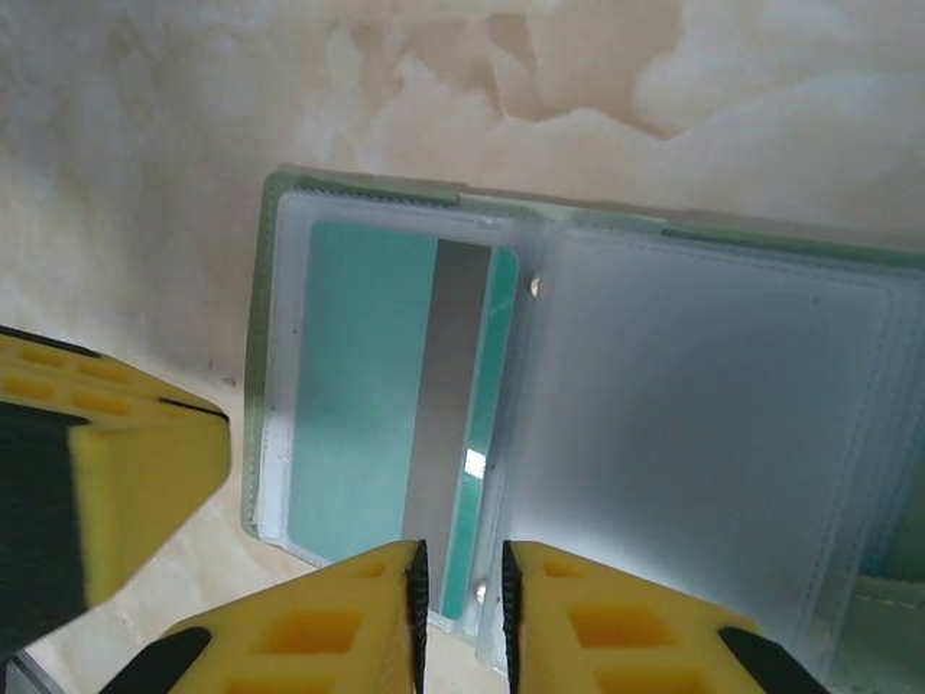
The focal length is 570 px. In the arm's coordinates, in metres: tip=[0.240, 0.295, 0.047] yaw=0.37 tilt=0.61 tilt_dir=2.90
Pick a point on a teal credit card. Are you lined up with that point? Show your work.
Teal credit card: pixel (406, 318)
Spot straight below the gripper: (535, 507)
Offset right in the picture ≈ -0.031 m
Offset up in the picture ≈ 0.039 m
Picture right, in the arm's axes = (cos(yaw), sin(yaw)) = (cos(0.37), sin(0.37)) = (0.932, 0.362)
Picture up, in the arm's axes = (-sin(yaw), cos(yaw)) = (-0.362, 0.932)
Move = offset right * picture right + offset up * picture up = -0.031 * (0.932, 0.362) + 0.039 * (-0.362, 0.932) = (-0.043, 0.025) m
Target = tip + move = (0.240, 0.295) + (-0.043, 0.025) = (0.197, 0.320) m
Length of the move = sqrt((-0.043)^2 + 0.025^2) = 0.050 m
Lined up (within 0.02 m)? 0.050 >= 0.02, so no
